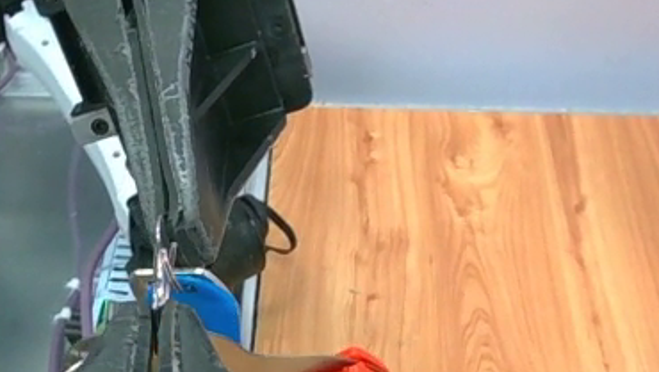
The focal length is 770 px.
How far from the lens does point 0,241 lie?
625 mm

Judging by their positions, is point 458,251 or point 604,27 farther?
point 604,27

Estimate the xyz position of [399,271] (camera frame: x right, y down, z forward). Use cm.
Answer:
(5.3, 6.9, 63.6)

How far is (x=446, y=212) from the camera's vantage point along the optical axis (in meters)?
0.681

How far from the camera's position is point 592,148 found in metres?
0.739

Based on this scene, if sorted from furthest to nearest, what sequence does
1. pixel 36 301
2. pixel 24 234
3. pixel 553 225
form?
pixel 553 225, pixel 24 234, pixel 36 301

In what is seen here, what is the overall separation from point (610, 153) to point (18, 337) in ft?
1.736

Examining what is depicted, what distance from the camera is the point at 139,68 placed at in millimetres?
179

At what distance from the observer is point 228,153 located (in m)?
0.212

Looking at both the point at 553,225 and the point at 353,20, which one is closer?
the point at 553,225

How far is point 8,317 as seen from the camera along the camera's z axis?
57.4 cm

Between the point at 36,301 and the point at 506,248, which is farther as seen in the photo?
the point at 506,248

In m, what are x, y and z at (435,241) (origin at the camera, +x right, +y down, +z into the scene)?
(0.082, 0.046, 0.659)

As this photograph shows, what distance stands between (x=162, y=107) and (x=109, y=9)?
2.9 centimetres

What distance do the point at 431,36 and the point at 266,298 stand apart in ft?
1.015

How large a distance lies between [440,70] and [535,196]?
16.7 centimetres

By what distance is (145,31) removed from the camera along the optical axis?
18.1 centimetres

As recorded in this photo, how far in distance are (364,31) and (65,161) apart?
309 millimetres

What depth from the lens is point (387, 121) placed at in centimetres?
75.2

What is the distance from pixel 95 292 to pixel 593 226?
1.338ft

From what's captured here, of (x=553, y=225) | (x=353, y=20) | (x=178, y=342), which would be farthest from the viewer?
(x=353, y=20)

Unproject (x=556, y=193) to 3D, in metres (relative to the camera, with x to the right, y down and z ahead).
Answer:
(0.185, 0.008, 0.702)

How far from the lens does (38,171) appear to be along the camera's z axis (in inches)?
26.85
